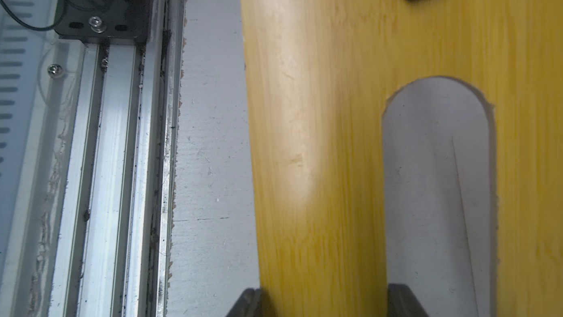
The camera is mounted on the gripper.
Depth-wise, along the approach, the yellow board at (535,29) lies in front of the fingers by 0.03 m.
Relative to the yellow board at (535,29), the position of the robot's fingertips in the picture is lower.
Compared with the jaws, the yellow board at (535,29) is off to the right.
